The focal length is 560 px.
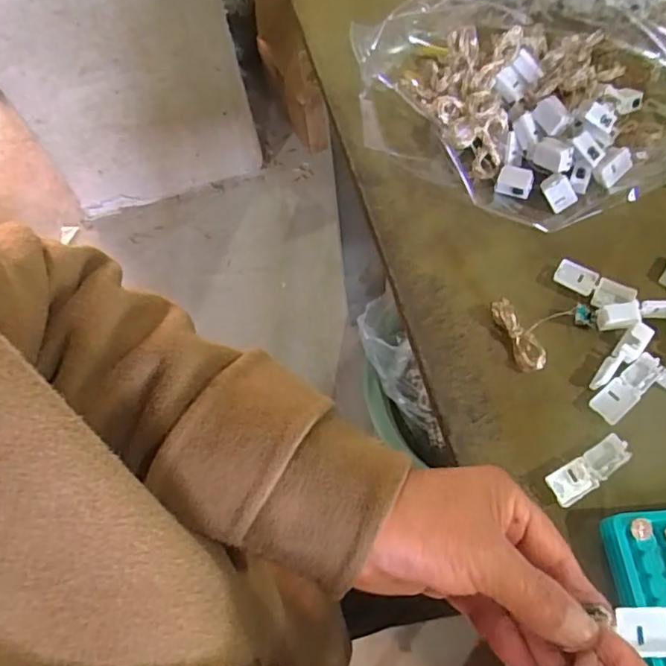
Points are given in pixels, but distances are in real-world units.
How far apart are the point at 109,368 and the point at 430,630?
84.4 centimetres

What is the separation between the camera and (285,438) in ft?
0.81

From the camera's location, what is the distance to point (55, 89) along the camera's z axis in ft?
3.46

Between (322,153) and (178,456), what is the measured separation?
1.23 metres

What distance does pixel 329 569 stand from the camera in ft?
0.82

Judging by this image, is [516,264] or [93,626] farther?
[516,264]

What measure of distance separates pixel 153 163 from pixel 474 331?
3.489 ft

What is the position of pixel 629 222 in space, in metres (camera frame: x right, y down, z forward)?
(0.224, -0.083, 0.410)

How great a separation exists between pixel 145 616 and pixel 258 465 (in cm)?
7.2

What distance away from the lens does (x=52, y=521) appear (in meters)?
0.18

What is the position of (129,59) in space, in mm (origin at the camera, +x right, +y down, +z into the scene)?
(-372, -500, 1031)

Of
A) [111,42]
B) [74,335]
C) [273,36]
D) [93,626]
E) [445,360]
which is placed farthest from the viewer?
[273,36]

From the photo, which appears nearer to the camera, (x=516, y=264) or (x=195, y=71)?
(x=516, y=264)

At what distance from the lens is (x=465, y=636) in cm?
89.6

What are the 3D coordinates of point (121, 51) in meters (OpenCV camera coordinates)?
(-0.379, -0.507, 1.011)

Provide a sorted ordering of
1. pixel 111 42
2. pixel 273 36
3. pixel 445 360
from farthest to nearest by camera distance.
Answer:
pixel 273 36 > pixel 111 42 > pixel 445 360

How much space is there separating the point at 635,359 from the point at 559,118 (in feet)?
0.60

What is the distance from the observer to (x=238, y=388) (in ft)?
0.88

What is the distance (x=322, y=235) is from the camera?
125.7 cm

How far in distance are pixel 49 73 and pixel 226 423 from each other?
1035 mm

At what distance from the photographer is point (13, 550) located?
174 millimetres

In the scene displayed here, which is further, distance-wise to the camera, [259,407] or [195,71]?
[195,71]

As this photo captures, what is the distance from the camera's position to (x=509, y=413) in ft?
1.16
